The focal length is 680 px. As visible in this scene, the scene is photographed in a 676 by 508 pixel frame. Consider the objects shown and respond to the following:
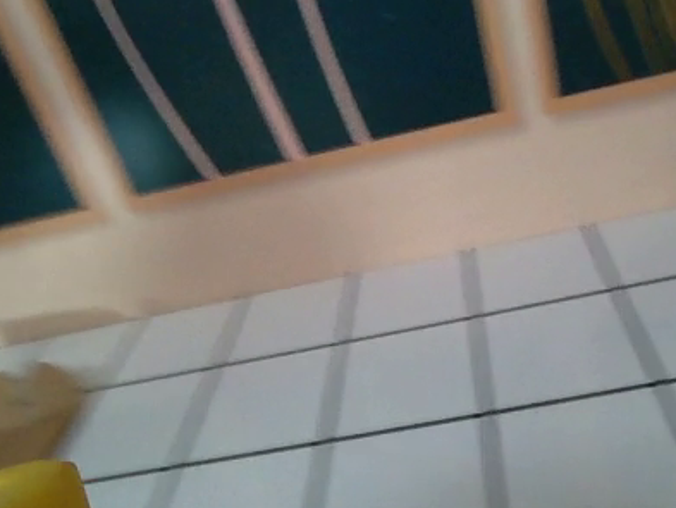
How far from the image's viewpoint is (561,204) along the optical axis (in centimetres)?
53.6

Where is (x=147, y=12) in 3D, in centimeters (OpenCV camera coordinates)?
(-13.8, -17.5, 50.3)

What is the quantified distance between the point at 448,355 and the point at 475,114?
186mm

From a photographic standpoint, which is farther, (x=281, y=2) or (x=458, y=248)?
(x=458, y=248)

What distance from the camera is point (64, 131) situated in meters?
0.56

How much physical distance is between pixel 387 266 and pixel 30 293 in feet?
1.07

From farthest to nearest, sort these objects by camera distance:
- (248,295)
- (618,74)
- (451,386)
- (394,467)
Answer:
(248,295)
(618,74)
(451,386)
(394,467)

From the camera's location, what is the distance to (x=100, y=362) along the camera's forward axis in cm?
58.8

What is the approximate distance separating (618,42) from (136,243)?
422 mm

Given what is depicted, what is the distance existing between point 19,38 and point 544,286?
43.2cm

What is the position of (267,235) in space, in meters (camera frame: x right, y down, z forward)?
(-0.059, -0.016, 0.581)

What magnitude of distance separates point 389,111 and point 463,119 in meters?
0.06

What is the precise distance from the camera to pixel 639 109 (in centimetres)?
49.2

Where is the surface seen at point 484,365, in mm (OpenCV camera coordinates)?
(94, 72, 433)

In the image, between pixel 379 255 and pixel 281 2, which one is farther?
pixel 379 255

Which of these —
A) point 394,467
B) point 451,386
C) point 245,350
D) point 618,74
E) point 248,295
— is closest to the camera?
point 394,467

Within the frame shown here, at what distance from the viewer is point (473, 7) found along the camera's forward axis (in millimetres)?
473

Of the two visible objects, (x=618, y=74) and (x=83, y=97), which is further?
(x=83, y=97)

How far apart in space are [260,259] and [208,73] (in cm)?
16.2

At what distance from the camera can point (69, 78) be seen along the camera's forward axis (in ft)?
1.75

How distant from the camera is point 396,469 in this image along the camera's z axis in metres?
0.38

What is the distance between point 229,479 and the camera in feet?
1.37

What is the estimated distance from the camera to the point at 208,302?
622 millimetres
